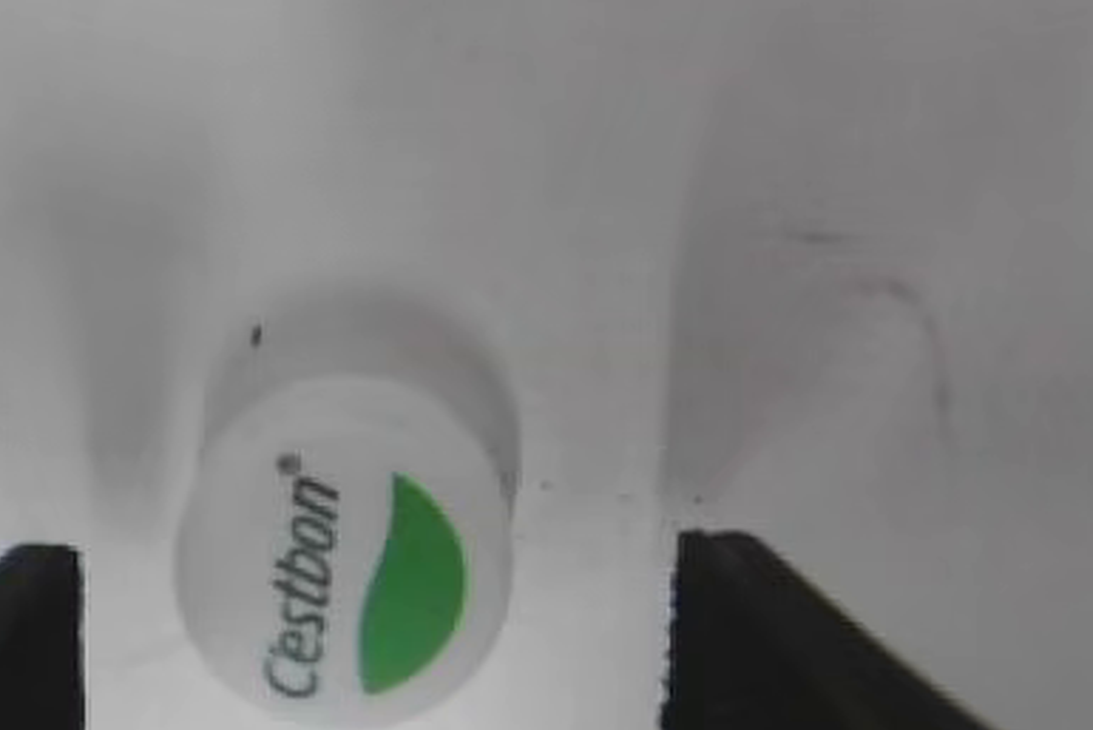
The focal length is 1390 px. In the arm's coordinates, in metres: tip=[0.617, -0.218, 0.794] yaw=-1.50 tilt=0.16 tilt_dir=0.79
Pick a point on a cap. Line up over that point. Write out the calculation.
Cap: at (344, 535)
Going straight down, the gripper lands at: (383, 616)
Error right in the picture ~ -0.003 m
Error up in the picture ~ 0.007 m
Picture right, in the arm's axes = (cos(yaw), sin(yaw)) = (cos(-1.50), sin(-1.50)) = (0.071, -0.997)
Picture up, in the arm's axes = (-sin(yaw), cos(yaw)) = (0.997, 0.071)
Move = error right * picture right + error up * picture up = -0.003 * (0.071, -0.997) + 0.007 * (0.997, 0.071) = (0.007, 0.003) m
New position = tip + move = (0.617, -0.218) + (0.007, 0.003) = (0.624, -0.215) m
Length of the move = sqrt(0.007**2 + 0.003**2) = 0.008 m
Lined up to begin with (within 0.02 m)? 0.008 < 0.02, so yes
